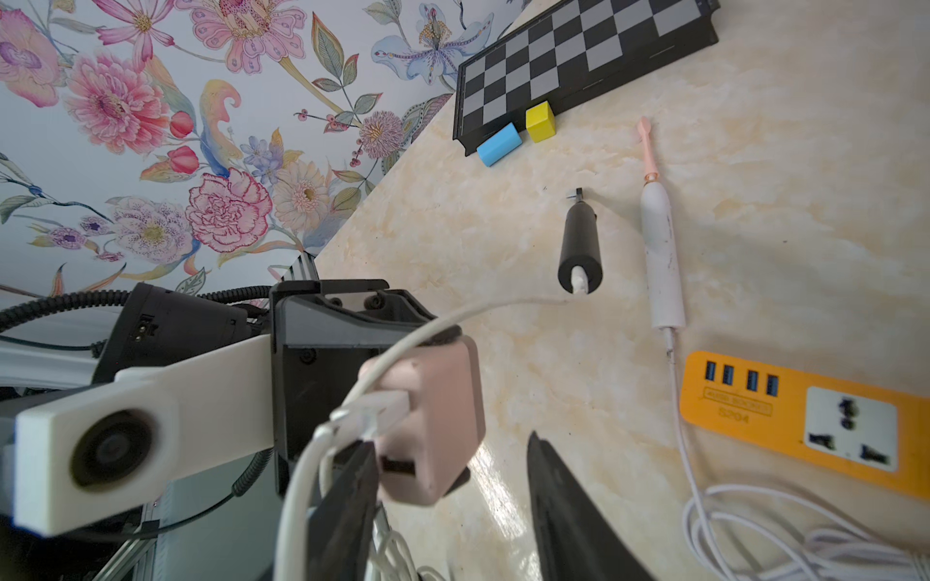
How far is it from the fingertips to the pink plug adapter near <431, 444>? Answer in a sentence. From the fingertips, the distance to the pink plug adapter near <431, 444> comes to 11 mm.
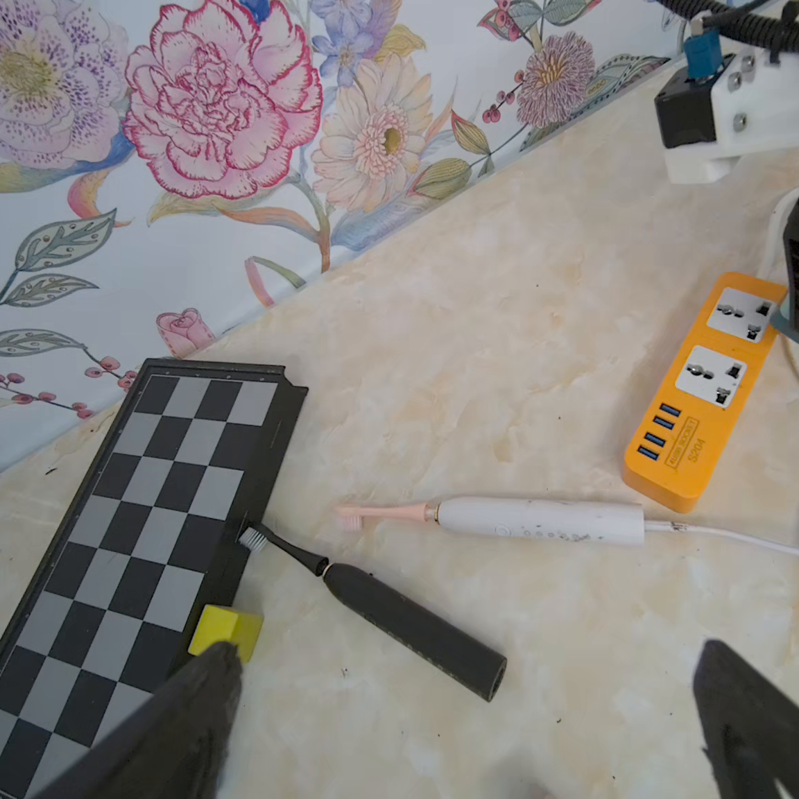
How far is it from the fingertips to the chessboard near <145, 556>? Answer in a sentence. From the fingertips, the distance to the chessboard near <145, 556> comes to 349 mm.
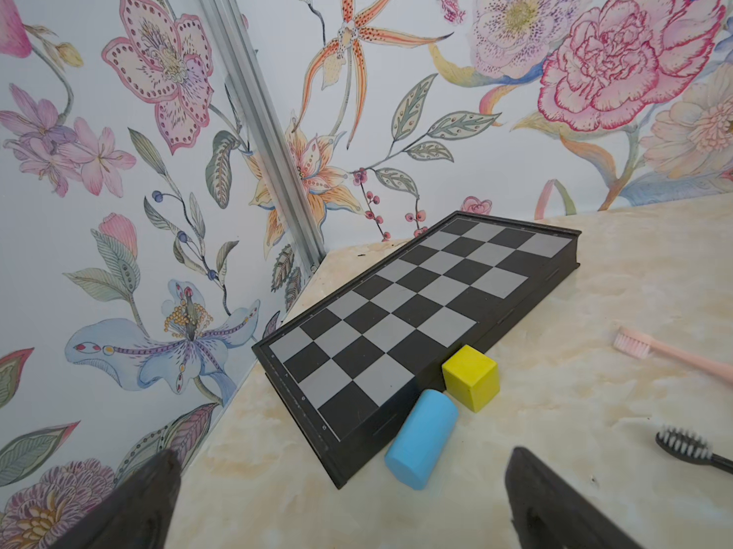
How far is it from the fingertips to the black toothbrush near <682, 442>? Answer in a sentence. From the fingertips, the distance to the black toothbrush near <682, 442> comes to 201 mm.
